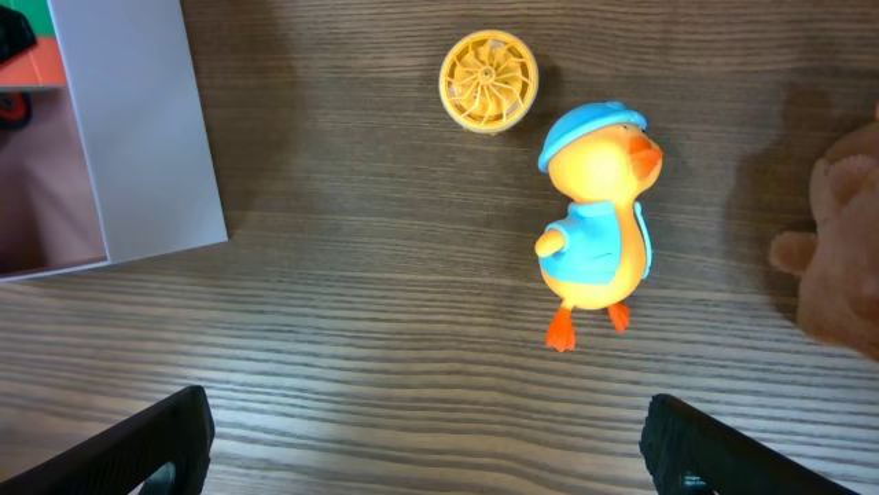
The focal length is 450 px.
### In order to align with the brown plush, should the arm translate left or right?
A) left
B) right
B) right

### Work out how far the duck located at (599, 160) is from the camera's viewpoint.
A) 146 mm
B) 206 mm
B) 206 mm

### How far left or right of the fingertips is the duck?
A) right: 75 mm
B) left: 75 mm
A) right: 75 mm

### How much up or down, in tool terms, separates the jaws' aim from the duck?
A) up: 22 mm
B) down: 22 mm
A) up: 22 mm

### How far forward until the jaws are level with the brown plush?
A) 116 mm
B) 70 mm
A) 116 mm

